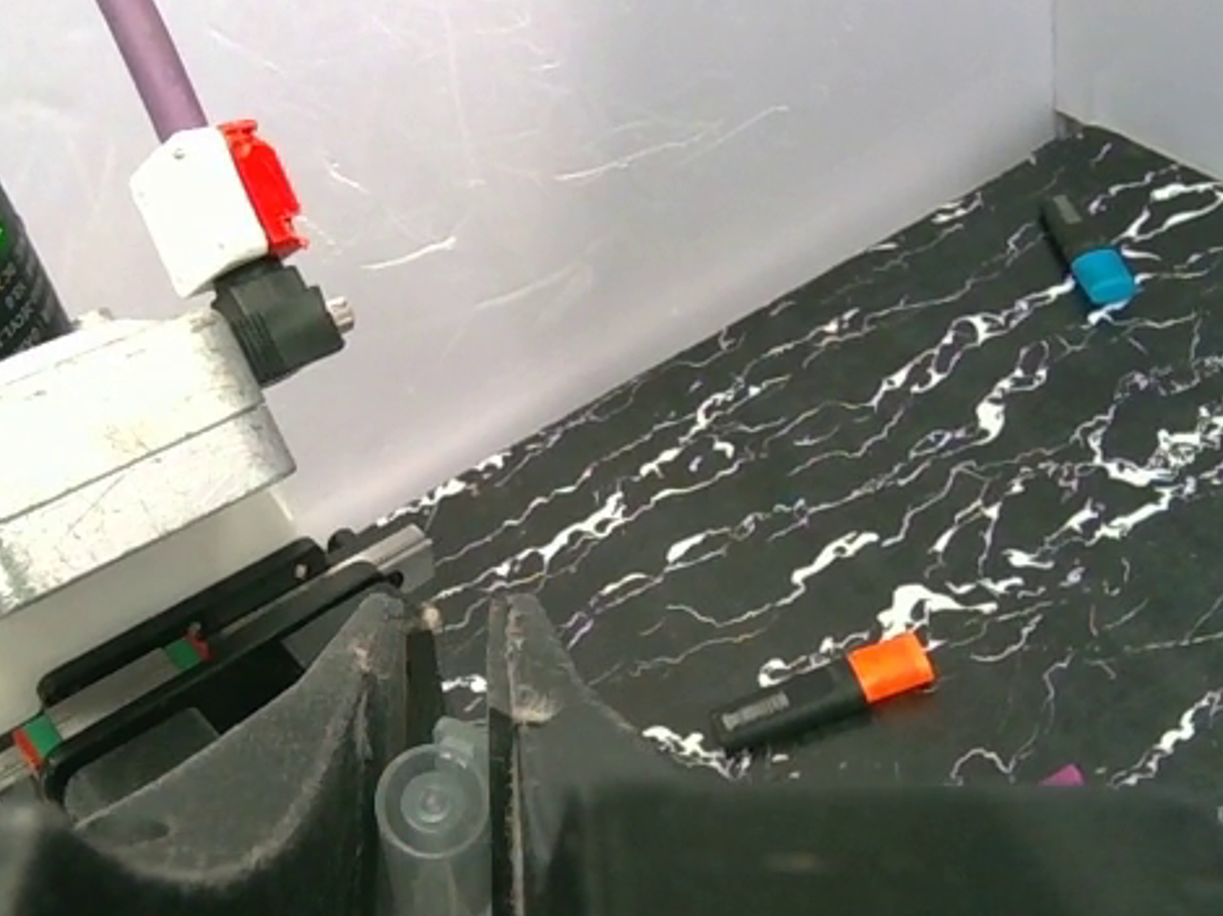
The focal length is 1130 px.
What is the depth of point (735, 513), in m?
0.650
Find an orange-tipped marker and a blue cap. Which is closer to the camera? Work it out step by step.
Orange-tipped marker: pixel (883, 670), depth ≈ 54.1 cm
Blue cap: pixel (1099, 266), depth ≈ 67.1 cm
Compare the depths: 54.1 < 67.1
Closer: orange-tipped marker
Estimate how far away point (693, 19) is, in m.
0.663
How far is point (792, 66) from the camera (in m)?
0.707
